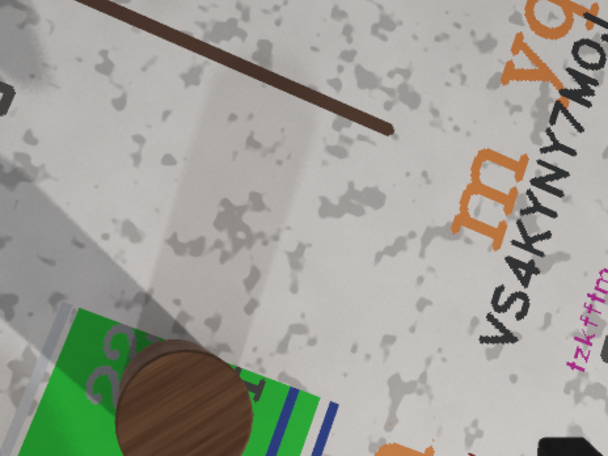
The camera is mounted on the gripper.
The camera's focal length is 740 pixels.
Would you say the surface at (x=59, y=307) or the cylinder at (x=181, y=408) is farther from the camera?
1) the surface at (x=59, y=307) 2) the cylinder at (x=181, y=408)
1)
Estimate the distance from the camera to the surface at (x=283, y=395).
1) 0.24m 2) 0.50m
1)
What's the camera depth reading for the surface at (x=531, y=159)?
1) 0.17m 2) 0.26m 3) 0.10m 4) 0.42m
2)
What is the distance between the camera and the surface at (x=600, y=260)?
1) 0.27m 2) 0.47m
1)
